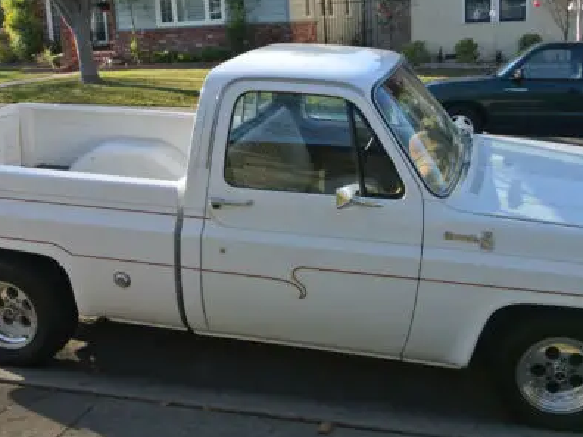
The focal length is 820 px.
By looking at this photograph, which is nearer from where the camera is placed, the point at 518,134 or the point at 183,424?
the point at 183,424

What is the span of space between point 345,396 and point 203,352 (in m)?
1.03

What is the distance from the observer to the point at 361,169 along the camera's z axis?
4.05 meters

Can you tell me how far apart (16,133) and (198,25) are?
20.8 metres

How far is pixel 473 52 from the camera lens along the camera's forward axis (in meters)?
23.2

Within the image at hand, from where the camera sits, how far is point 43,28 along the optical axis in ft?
99.8

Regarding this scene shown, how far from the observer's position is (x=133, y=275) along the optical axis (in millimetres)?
4378

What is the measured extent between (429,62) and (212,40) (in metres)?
6.90

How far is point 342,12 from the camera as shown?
30.1 metres

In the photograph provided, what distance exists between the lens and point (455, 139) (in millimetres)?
4798

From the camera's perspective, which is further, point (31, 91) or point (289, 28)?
point (289, 28)

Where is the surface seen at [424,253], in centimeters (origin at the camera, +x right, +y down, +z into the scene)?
(64, 17, 393)

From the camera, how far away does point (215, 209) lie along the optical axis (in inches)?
165

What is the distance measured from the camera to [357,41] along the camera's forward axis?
28.6m

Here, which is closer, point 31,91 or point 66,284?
point 66,284

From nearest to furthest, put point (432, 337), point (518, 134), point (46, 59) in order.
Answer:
point (432, 337), point (518, 134), point (46, 59)

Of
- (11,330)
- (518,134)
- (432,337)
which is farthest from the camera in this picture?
(518,134)

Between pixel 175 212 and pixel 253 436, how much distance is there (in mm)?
1205

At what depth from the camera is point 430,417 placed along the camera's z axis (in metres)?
4.31

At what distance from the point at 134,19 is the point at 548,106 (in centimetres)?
1846

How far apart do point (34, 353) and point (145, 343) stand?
29.3 inches

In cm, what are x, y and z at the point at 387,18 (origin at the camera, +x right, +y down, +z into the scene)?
(315, -653, 2684)

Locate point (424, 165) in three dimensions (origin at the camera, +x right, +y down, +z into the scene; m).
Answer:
(0.66, -0.26, 4.06)
